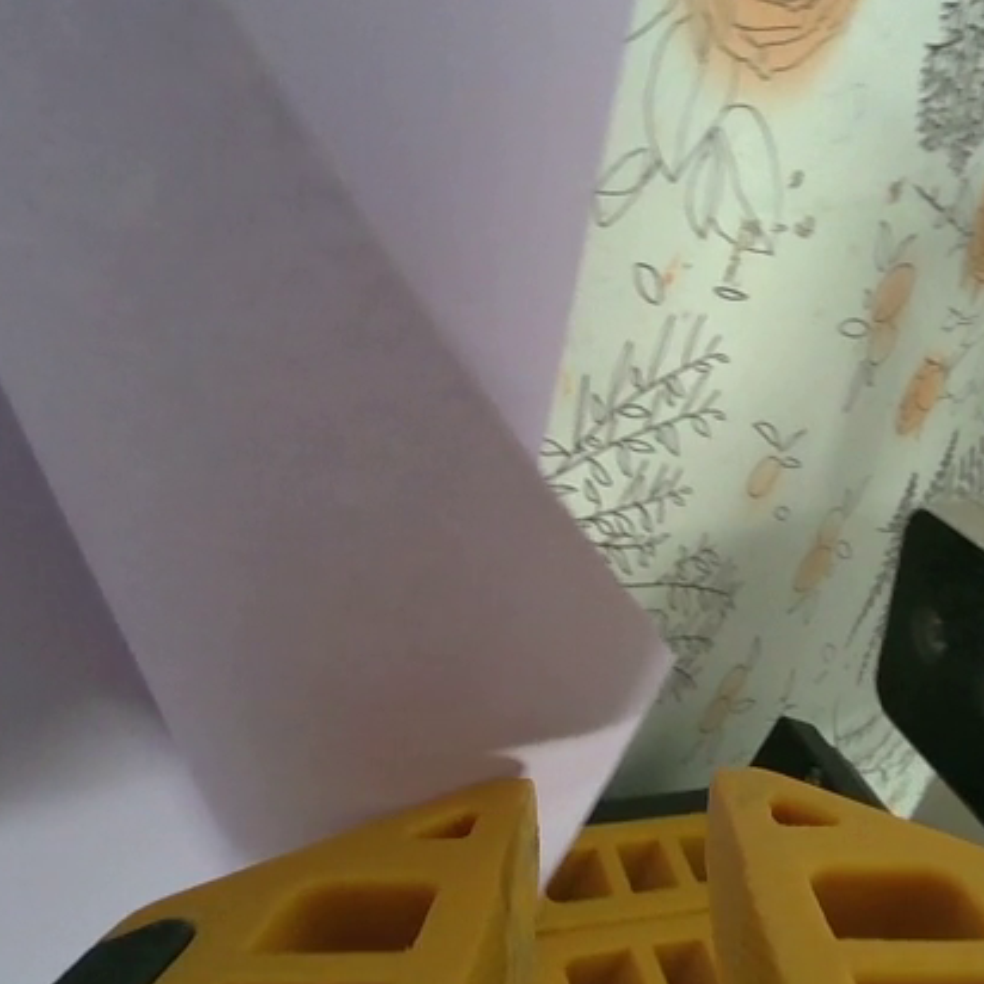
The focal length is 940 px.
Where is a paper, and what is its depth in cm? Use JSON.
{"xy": [361, 607], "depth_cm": 9.4}
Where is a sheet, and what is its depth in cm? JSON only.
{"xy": [918, 134], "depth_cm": 15.4}
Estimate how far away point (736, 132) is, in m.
0.119
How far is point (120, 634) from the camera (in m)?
0.086
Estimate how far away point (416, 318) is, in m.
0.094
